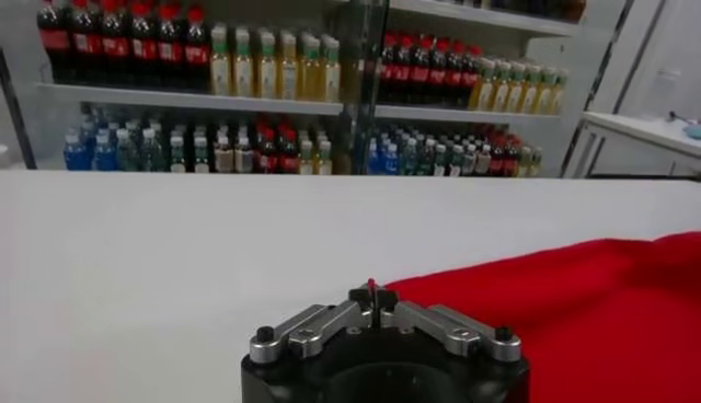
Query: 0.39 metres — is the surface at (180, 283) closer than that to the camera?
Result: yes
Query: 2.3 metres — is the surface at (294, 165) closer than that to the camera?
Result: yes
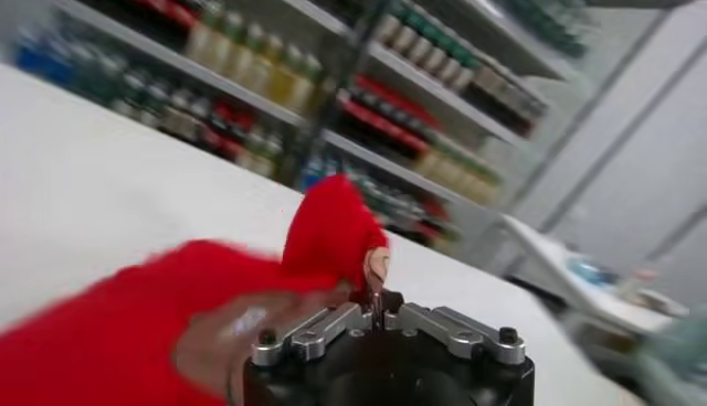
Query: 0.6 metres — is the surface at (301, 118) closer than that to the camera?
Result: no
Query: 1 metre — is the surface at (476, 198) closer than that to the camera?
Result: no
